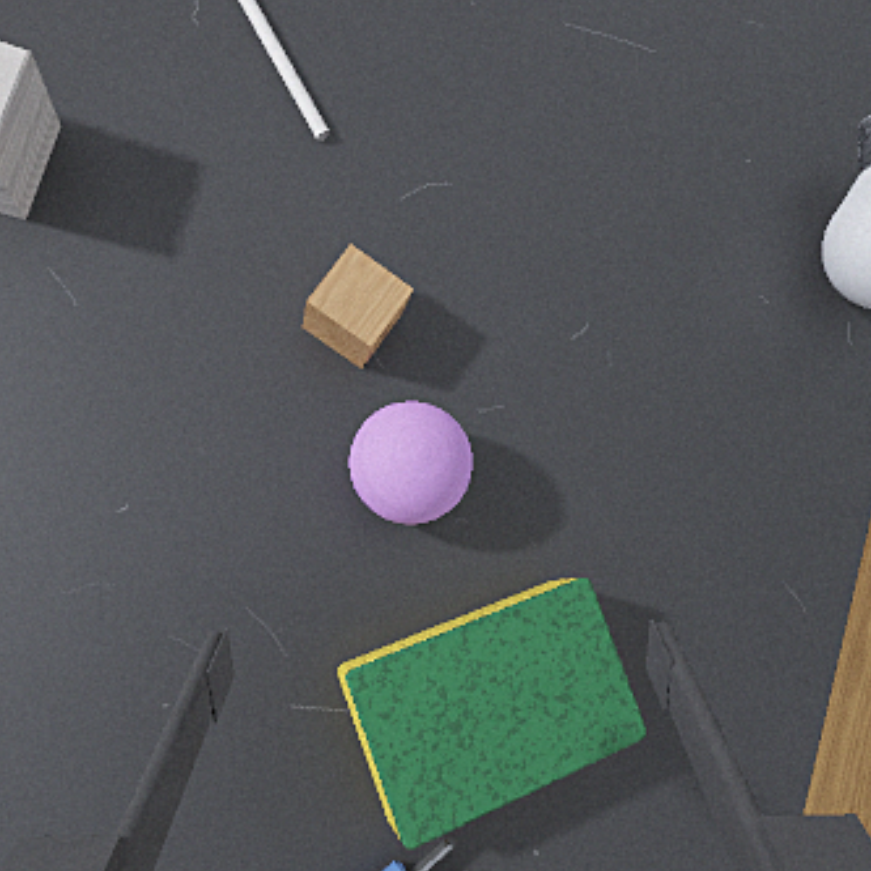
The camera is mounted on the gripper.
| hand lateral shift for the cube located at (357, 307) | Left: 3 cm |
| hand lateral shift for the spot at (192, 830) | Left: 8 cm |
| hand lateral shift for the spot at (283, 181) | Left: 6 cm |
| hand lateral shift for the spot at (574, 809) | Right: 5 cm |
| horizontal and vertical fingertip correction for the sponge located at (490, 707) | Right: 2 cm, down: 8 cm |
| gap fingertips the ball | 10 cm |
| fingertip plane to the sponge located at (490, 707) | 8 cm |
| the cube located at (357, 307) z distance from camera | 28 cm |
